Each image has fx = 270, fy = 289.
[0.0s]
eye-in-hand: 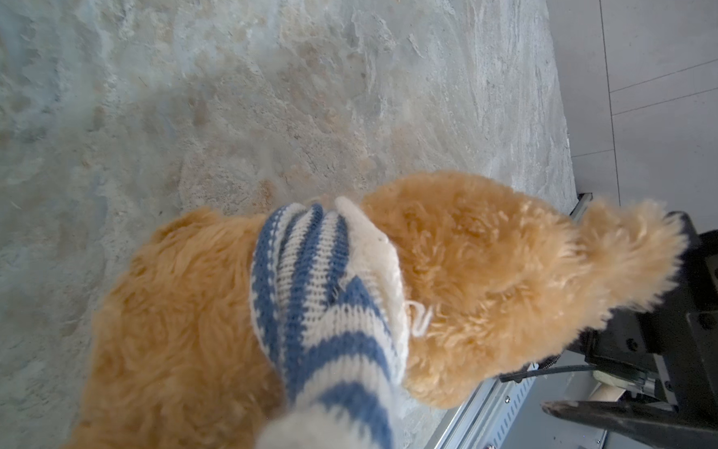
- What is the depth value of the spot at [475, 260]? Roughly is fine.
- The distance from the camera to the spot at [475, 260] comes out to 4 inches.
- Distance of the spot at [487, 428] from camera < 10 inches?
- no
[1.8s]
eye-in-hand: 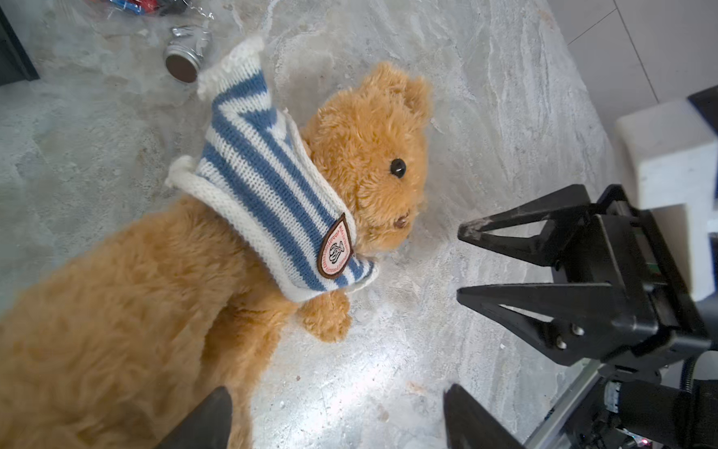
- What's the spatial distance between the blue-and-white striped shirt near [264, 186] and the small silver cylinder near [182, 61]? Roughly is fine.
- The vector from the blue-and-white striped shirt near [264, 186] to the small silver cylinder near [182, 61] has a length of 7 inches.
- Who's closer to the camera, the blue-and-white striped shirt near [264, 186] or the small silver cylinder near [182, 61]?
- For the blue-and-white striped shirt near [264, 186] versus the small silver cylinder near [182, 61], closer to the camera is the blue-and-white striped shirt.
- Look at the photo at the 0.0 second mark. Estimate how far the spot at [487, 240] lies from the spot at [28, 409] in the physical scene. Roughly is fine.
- The direct distance between the spot at [28, 409] and the spot at [487, 240] works out to 9 inches.
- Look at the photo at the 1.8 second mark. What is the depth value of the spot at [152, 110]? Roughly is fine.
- The distance from the camera to the spot at [152, 110] is 9 inches.
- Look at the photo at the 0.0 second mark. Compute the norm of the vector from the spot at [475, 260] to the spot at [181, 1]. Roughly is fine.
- Straight-line distance, the spot at [475, 260] to the spot at [181, 1]: 8 inches.
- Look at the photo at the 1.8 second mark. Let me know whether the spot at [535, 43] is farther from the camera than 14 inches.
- yes
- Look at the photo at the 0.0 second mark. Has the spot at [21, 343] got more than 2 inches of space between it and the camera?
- yes
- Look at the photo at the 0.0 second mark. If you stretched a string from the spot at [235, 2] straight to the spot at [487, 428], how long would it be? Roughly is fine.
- The Euclidean distance from the spot at [235, 2] to the spot at [487, 428] measures 21 inches.
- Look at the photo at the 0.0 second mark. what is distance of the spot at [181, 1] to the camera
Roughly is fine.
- Along the camera's viewing axis, the spot at [181, 1] is 7 inches out.
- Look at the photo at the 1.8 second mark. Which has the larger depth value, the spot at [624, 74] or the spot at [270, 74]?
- Of the spot at [624, 74] and the spot at [270, 74], the one sitting further away is the spot at [624, 74].
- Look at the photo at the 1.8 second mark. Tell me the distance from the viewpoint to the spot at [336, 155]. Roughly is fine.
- Measured from the camera, the spot at [336, 155] is 7 inches away.
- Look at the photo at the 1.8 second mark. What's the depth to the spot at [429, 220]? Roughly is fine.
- From the lens, the spot at [429, 220] is about 13 inches away.
